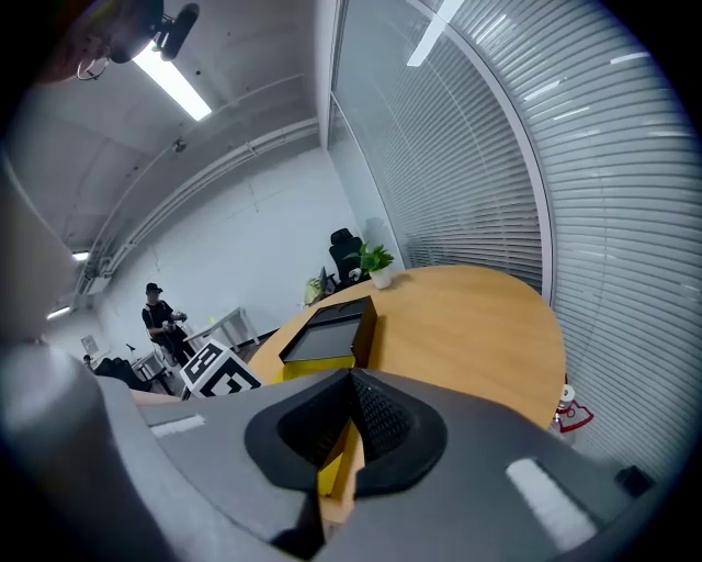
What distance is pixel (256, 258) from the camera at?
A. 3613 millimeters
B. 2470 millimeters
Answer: B
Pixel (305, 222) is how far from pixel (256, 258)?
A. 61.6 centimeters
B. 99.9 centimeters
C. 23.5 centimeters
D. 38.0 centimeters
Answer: B
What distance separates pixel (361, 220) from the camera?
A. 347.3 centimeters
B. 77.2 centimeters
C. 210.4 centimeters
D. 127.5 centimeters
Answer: C
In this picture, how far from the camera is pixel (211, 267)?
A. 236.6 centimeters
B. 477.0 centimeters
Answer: A
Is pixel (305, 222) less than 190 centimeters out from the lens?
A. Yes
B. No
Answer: B
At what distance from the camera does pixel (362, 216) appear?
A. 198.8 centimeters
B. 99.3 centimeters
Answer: A
